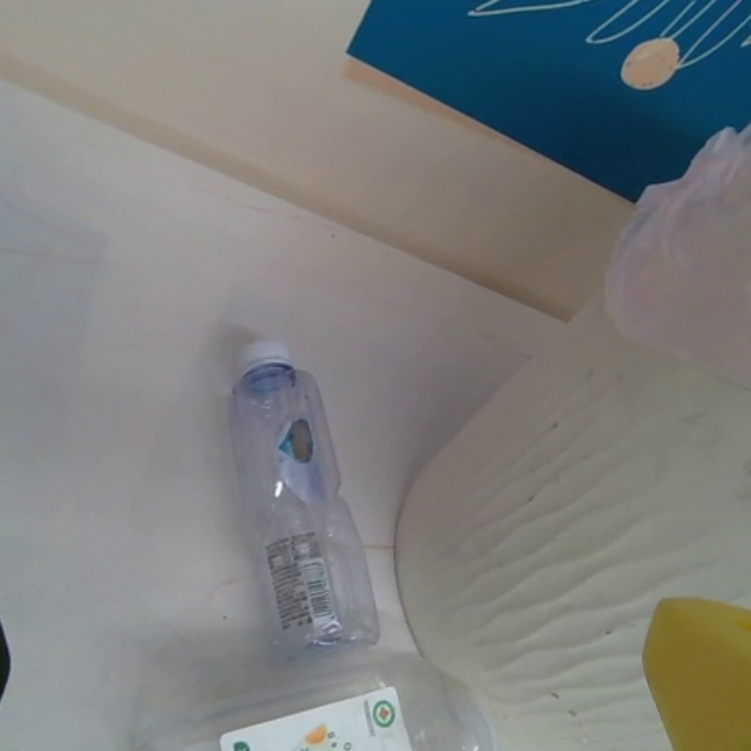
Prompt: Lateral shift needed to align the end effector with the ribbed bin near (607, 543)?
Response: 0.12 m to the right.

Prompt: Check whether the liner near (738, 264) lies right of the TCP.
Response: Yes.

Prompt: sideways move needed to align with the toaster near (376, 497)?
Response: Not in this picture.

